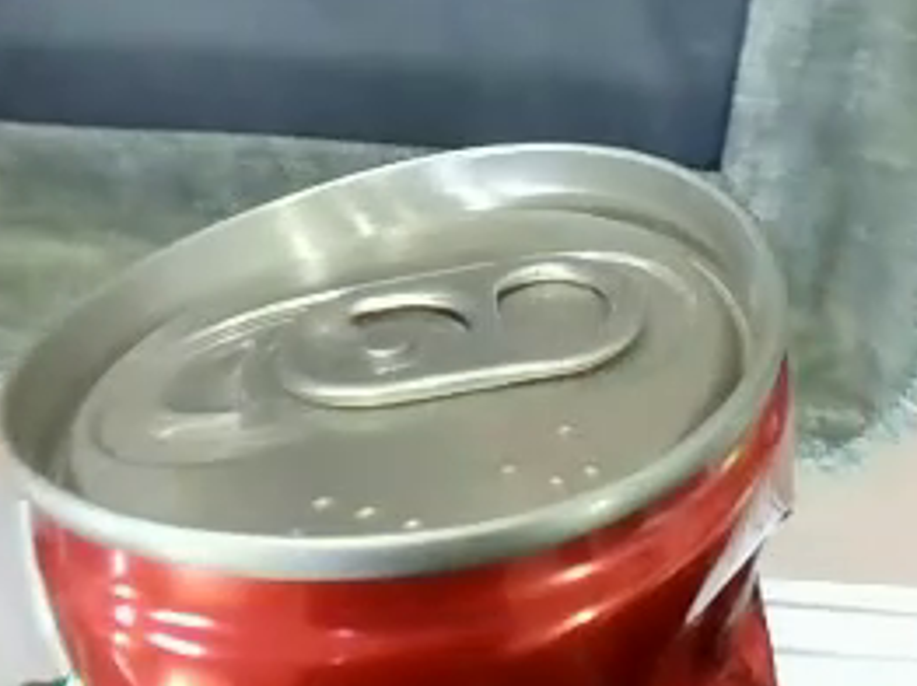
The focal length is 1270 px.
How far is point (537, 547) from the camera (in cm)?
8.9
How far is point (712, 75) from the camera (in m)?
0.293
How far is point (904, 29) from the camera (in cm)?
26.0
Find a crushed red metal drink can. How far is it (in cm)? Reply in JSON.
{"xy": [362, 593], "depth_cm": 8.8}
